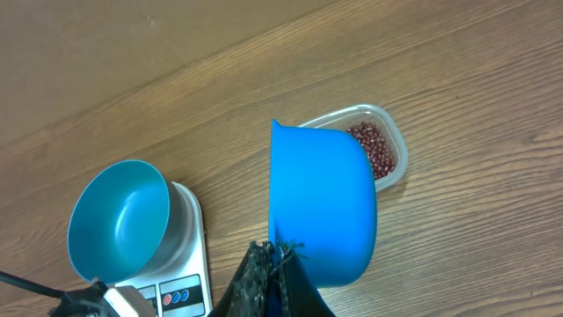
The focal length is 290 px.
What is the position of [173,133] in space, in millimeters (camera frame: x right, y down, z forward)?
(-203, -45, 551)

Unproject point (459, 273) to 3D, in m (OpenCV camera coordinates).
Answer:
(0.216, 0.139, 0.338)

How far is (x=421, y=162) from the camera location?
0.398 m

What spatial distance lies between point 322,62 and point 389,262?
0.344 metres

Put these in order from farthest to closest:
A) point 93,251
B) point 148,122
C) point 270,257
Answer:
point 148,122
point 93,251
point 270,257

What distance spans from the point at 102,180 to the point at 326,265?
435 millimetres

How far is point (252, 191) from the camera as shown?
456 mm

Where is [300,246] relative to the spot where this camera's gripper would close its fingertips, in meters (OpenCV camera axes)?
(0.007, -0.005, -0.001)

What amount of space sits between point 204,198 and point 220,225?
5.7 cm

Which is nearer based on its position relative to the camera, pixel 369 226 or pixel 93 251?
pixel 369 226

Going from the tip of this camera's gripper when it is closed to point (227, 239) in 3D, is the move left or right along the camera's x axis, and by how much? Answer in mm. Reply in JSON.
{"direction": "left", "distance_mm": 79}

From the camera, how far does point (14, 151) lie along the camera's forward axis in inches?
26.56

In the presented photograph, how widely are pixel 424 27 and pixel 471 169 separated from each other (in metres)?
0.256

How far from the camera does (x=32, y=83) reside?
56.6 centimetres

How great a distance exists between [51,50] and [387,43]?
603 millimetres

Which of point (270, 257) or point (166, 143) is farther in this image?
point (166, 143)

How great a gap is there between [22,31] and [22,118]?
0.802 feet

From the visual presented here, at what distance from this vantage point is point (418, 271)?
0.351 metres

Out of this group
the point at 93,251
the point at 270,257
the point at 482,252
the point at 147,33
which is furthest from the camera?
the point at 147,33

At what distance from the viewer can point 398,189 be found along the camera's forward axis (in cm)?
39.4

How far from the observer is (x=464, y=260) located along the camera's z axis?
0.342 m

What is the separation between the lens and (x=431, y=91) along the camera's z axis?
0.433m

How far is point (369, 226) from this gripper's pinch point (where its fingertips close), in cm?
3.3

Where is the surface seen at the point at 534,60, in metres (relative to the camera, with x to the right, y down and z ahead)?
(0.366, -0.138, 0.405)

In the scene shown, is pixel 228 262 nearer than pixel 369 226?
No

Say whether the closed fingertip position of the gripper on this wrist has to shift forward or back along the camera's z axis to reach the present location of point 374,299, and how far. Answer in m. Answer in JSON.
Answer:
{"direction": "forward", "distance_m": 0.260}

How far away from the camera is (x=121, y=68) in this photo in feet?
1.911
